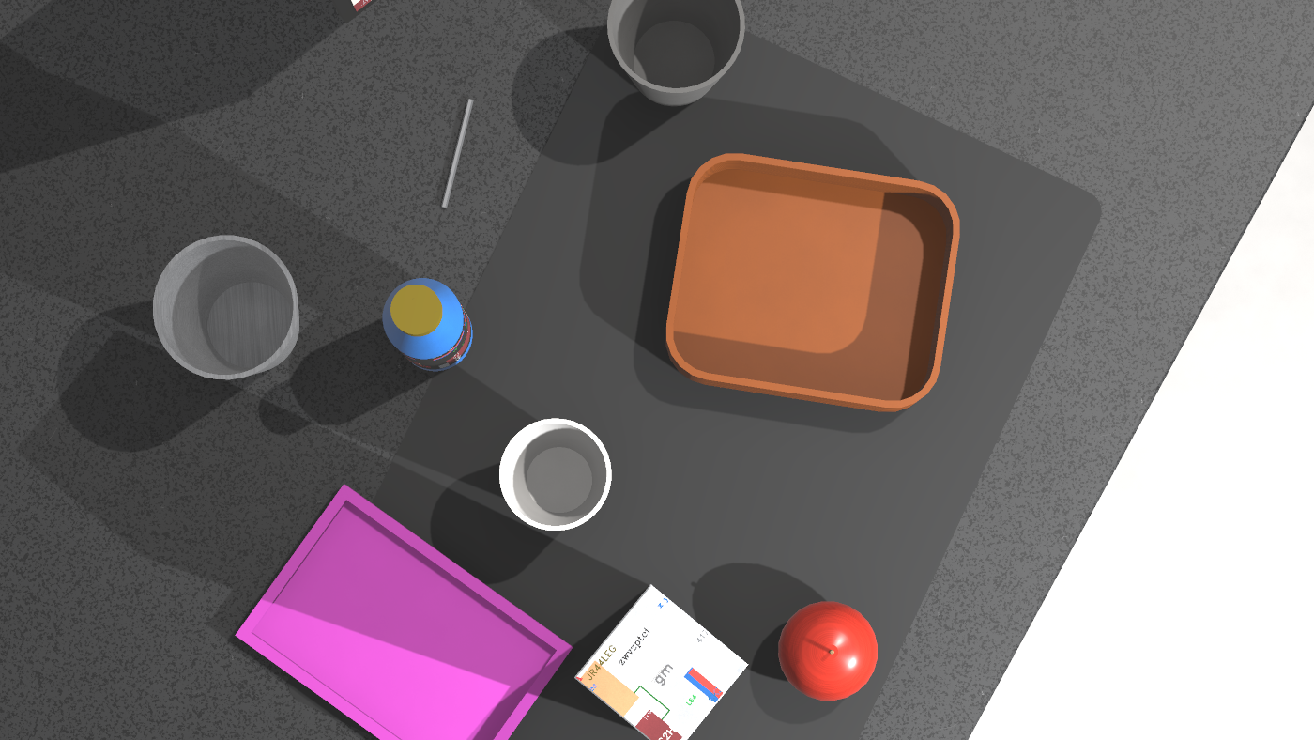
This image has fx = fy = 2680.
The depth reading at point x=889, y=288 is 1.74 meters.
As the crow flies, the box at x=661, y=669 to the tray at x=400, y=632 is 0.24 meters.
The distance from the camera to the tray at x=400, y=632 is 1.71 meters.
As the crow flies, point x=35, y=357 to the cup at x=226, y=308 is 0.13 meters.
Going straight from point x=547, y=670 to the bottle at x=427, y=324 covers 0.26 meters.
